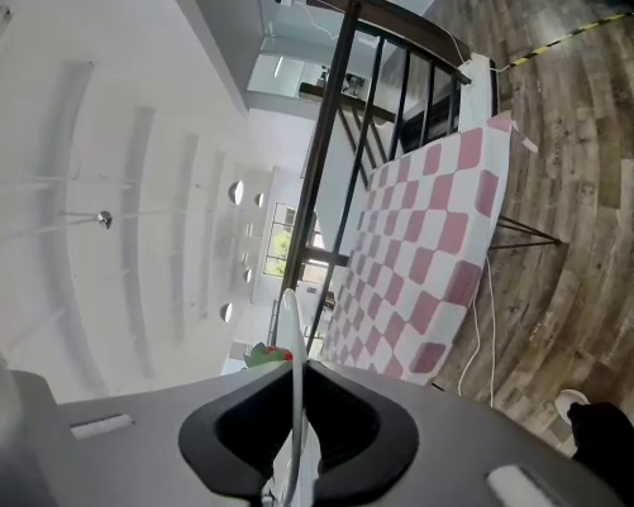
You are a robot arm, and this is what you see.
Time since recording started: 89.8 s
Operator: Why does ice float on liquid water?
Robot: Ice floats because water expands as it freezes, making it less dense than liquid water.
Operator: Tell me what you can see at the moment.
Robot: I see a sideways view of a bright room with a pink and white checkered cloth over a table beside a black railing, a wood-look floor, a white ceiling, and a black and grey gripper in front.
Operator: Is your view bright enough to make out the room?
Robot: Yes, the room is brightly lit and easy to make out.
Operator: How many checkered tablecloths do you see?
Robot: I see one checkered tablecloth.
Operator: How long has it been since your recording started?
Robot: 89.8 seconds
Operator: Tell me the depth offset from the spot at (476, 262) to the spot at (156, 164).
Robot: 2.329 m
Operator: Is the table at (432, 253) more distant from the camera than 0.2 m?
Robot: yes
